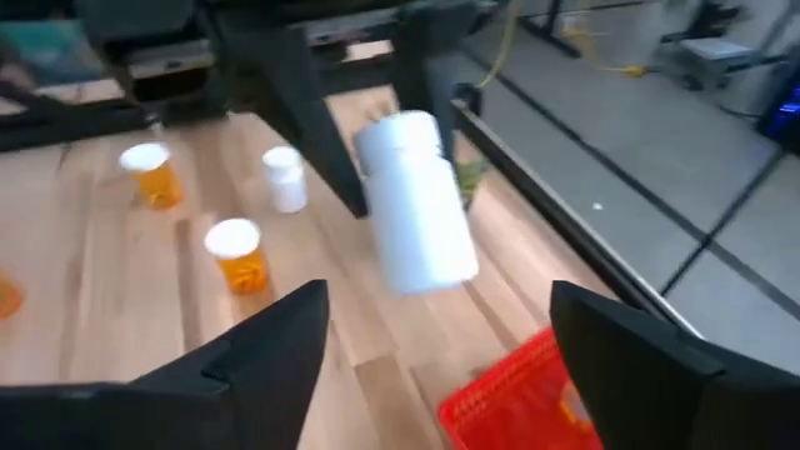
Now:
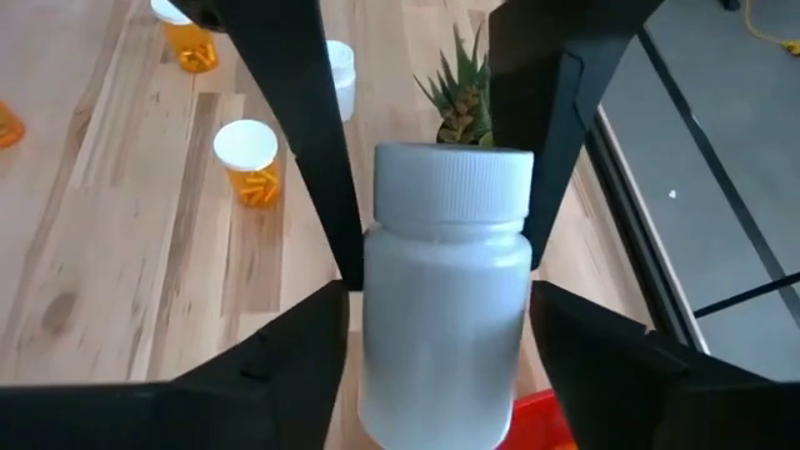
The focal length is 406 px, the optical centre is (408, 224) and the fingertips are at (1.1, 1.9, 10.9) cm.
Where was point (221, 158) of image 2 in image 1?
[215, 251]
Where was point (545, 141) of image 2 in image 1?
[433, 109]
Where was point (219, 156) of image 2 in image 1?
[212, 251]
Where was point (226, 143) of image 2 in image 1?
[216, 241]
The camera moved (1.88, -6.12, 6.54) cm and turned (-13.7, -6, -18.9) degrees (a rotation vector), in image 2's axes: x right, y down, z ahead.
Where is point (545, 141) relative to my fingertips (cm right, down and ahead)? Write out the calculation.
Same point in image 1: (433, 109)
Lens distortion: small
Corrected for the turn = (433, 109) rotated by (13.7, 6, 18.9) degrees = (538, 17)
Shift in y = 17 − 141 = -124 px
Pixels from centre = 17 − 224 = -207 px
Depth = (focal length × move down − pixels from centre × move ahead) ÷ shift = (406 × (-6.12) − (-207) × 6.54) ÷ (-124) = (-2484.72 − (-1353.78)) ÷ (-124) = -1130.94 ÷ (-124) = 9.1 cm
Right of the camera = (x − centre x) × depth ÷ focal length = (545 − 408) × 9.1 ÷ 406 = 3.1 cm
Down from the camera = (y − centre y) × depth ÷ focal length = (141 − 224) × 9.1 ÷ 406 = -1.9 cm
Offset = (right, down, depth) − fingertips = (3.1, -1.9, 9.1) − (1.1, 1.9, 10.9) = (2.0, -3.8, -1.8) cm
Would the fingertips close on that exact spot? no
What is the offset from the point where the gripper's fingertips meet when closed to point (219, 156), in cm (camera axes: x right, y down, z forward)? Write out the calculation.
Same point in image 1: (212, 251)
Lens distortion: small
Corrected for the turn = (212, 251) rotated by (13.7, 6, 18.9) degrees = (274, 98)
Shift in y = 98 − 156 = -58 px
Pixels from centre = 98 − 224 = -126 px
Depth = (focal length × move down − pixels from centre × move ahead) ÷ shift = (406 × (-6.12) − (-126) × 6.54) ÷ (-58) = (-2484.72 − (-824.04)) ÷ (-58) = -1660.68 ÷ (-58) = 28.6 cm
Right of the camera = (x − centre x) × depth ÷ focal length = (219 − 408) × 28.6 ÷ 406 = -13.3 cm
Down from the camera = (y − centre y) × depth ÷ focal length = (156 − 224) × 28.6 ÷ 406 = -4.8 cm
Offset = (right, down, depth) − fingertips = (-13.3, -4.8, 28.6) − (1.1, 1.9, 10.9) = (-14.4, -6.7, 17.7) cm
Would the fingertips close on that exact spot? no
